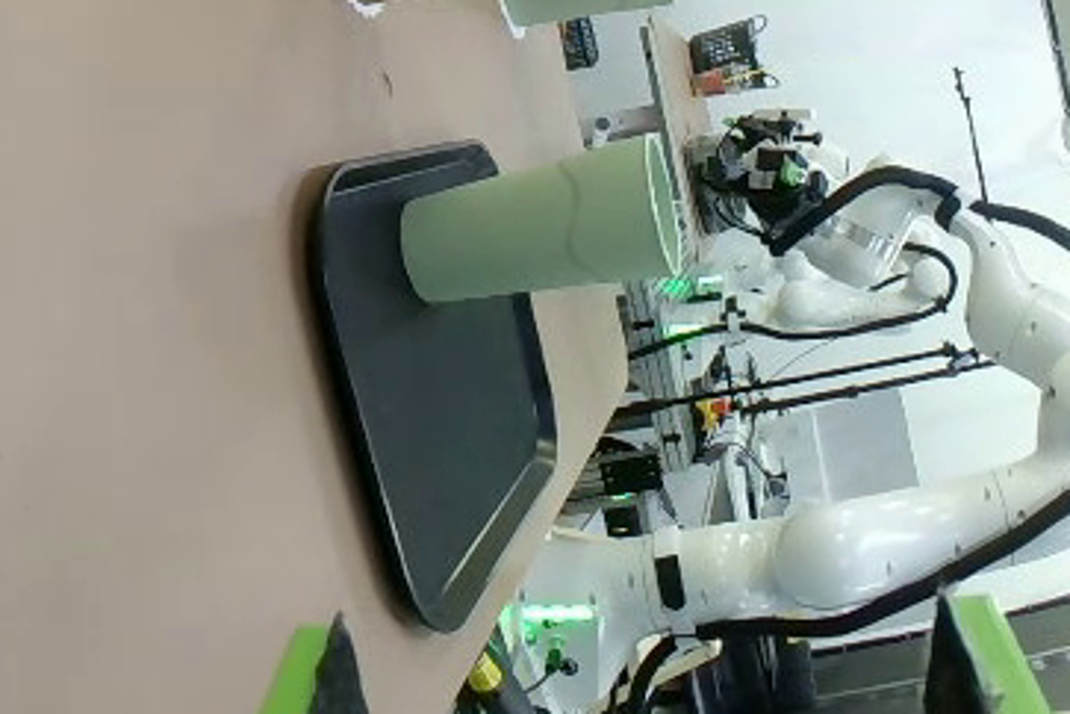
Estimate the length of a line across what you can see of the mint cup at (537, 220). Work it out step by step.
Actual size ≈ 7.0 cm
Endpoints: (531, 169), (546, 289)
Size in the image = √((546 − 531)² + (289 − 169)²) = 121 px
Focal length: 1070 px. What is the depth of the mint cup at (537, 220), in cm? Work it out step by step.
Distance from the camera = focal length × actual size ÷ size in the image = 1070 × 7.0 ÷ 121 = 61.9 cm
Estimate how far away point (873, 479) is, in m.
2.669
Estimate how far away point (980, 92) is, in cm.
370.6
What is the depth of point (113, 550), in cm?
32.2
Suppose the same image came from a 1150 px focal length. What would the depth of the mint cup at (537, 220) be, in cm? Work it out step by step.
Distance from the camera = focal length × actual size ÷ size in the image = 1150 × 7.0 ÷ 121 = 66.5 cm
